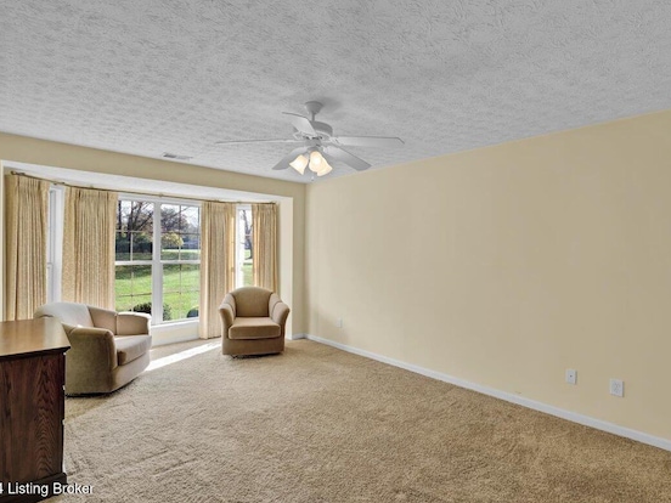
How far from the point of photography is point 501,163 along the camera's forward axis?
367 cm

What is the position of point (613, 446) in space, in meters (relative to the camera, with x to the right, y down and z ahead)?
(2.05, 1.44, 2.74)

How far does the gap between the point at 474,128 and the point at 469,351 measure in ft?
7.37

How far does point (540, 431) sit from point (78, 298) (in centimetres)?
528

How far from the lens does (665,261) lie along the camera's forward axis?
2.72 meters

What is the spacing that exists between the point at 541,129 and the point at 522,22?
1762 millimetres

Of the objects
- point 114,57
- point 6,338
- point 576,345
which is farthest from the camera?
point 576,345

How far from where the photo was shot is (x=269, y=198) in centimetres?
606

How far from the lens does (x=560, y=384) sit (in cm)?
327

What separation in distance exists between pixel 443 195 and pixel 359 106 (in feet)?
5.96

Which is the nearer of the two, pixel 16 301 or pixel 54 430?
pixel 54 430

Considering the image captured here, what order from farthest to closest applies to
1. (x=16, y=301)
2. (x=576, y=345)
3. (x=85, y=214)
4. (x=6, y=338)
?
(x=85, y=214)
(x=16, y=301)
(x=576, y=345)
(x=6, y=338)

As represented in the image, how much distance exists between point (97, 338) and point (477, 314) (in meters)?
3.75

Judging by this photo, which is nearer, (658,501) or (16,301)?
(658,501)

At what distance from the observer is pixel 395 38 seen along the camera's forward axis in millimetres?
1869

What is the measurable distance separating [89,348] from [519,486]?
3766mm

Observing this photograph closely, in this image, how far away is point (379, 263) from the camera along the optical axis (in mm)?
4899

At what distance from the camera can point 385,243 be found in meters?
4.81

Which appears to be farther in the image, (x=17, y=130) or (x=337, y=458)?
(x=17, y=130)

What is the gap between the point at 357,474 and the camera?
2.43 m

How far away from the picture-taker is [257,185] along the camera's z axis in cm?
540

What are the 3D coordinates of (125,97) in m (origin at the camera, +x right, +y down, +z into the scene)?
(-1.46, -1.07, 2.69)

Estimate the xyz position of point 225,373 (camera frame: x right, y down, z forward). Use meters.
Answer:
(-1.26, 1.40, 4.39)
